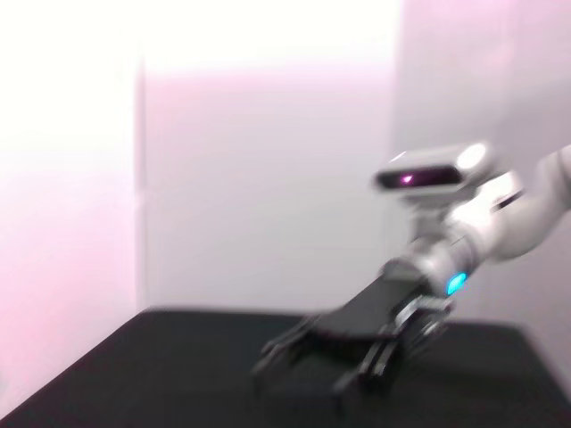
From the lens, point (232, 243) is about 84 cm away.
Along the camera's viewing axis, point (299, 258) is 84 cm out.
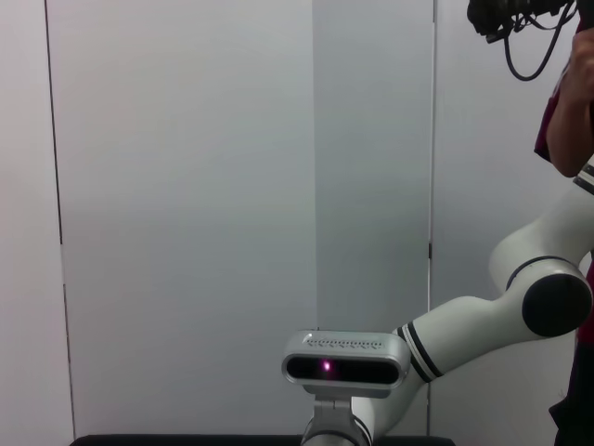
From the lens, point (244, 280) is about 87 cm away.
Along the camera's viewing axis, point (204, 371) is 88 cm out.
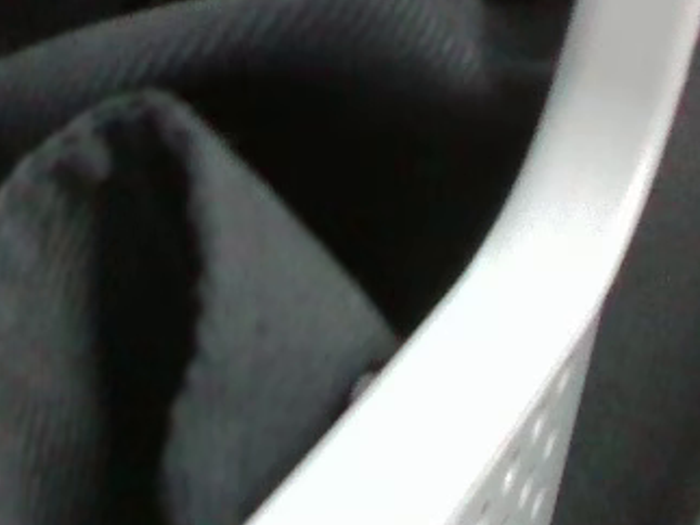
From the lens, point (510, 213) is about 10 cm away.
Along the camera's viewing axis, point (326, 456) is 8 cm out.
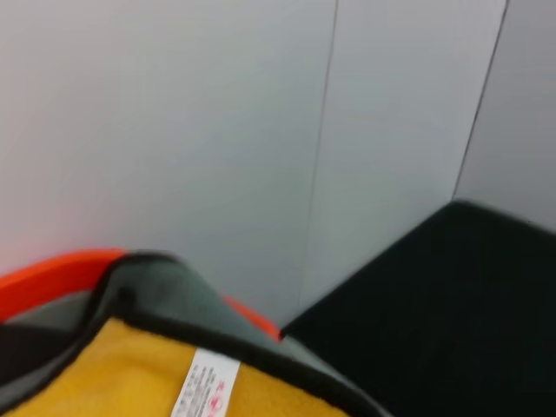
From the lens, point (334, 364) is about 51 cm away.
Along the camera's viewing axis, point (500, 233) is 74 cm out.
